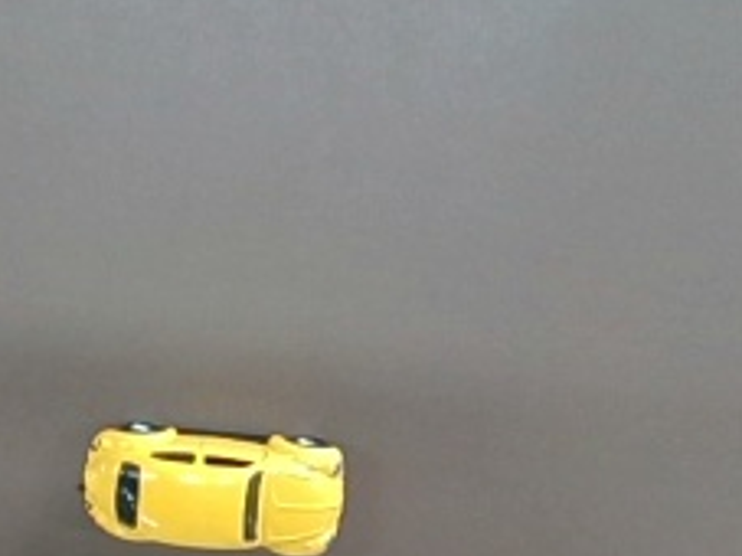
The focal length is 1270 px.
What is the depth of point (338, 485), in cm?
51.5
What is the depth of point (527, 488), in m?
0.529
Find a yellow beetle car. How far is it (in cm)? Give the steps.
Position in the image: (168, 485)
Opposite edges: (83, 478), (340, 500)
Size in the image = √((340 - 83)² + (500 - 478)²) = 258 px
Real size ≈ 10.4 cm
Distance from the camera = focal length · real size / size in the image = 1270 · 10.4 / 258 = 51.2 cm
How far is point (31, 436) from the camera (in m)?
0.536
